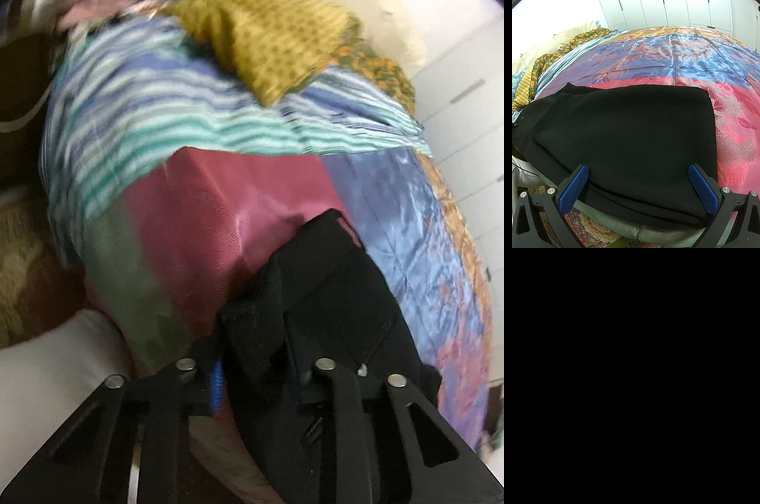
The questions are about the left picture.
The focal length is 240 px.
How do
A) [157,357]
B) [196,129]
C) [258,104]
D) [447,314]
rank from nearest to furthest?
[157,357] → [196,129] → [258,104] → [447,314]

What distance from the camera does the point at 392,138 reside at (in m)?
0.468

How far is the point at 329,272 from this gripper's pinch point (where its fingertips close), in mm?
54

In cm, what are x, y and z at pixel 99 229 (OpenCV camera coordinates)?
(-10.2, -1.6, 13.7)

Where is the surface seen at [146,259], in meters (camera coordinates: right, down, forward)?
(-0.061, 0.004, 0.129)

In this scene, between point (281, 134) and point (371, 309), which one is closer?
point (371, 309)

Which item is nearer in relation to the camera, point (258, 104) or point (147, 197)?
point (147, 197)

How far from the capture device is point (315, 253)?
14.3 cm

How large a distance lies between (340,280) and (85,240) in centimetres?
17.7

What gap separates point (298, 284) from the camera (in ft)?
0.433

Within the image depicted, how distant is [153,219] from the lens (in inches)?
5.19

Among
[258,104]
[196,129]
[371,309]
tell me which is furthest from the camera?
[258,104]

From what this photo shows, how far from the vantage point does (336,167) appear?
0.895ft

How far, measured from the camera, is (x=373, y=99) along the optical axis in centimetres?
41.6

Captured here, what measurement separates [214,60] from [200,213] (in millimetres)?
230

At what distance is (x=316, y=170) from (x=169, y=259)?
0.189 m

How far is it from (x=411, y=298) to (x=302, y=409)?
305 millimetres

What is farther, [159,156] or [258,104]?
[258,104]

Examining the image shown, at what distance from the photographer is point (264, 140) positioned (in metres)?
0.217

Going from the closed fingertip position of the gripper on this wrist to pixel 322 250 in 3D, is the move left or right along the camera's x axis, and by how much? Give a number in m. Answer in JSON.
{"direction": "right", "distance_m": 0.043}

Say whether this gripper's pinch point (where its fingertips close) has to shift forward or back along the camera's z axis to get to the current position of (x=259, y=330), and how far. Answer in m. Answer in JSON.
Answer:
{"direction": "back", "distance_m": 0.028}

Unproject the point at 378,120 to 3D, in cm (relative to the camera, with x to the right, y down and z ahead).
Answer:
(29.2, -30.8, 44.1)

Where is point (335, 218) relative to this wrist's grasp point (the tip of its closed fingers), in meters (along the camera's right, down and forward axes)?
(0.057, -0.061, 0.030)

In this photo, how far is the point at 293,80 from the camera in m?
0.228

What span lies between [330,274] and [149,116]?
6.71 inches

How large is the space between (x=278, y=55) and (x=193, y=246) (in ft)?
0.830

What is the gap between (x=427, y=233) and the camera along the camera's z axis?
0.402m
